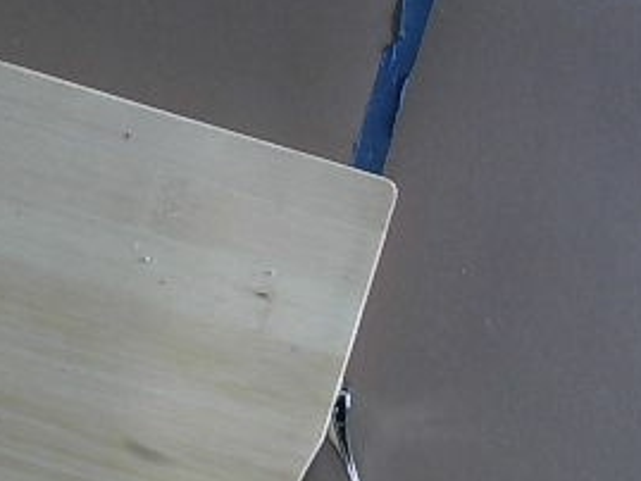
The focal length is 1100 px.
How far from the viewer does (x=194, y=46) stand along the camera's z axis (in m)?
0.337

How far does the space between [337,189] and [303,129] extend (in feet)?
0.076

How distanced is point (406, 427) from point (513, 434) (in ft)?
0.110

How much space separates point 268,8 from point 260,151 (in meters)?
0.045

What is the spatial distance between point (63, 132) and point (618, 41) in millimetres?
171

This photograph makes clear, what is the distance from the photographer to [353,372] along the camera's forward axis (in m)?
0.341

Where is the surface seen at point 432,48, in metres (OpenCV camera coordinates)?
(0.034, -0.059, 0.340)

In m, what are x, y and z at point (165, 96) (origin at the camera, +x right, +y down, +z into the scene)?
(-0.047, -0.044, 0.337)

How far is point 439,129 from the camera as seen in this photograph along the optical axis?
341 millimetres

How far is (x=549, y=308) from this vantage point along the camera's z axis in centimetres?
34.3

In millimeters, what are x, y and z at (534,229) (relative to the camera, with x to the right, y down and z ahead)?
(66, -3, 343)

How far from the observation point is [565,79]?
342 mm

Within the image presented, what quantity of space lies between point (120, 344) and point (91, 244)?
3.1cm

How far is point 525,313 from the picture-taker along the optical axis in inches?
13.51

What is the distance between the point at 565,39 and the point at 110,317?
6.39 inches

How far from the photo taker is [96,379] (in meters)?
0.326

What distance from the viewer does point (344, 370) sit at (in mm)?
331

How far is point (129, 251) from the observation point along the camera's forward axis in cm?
32.7
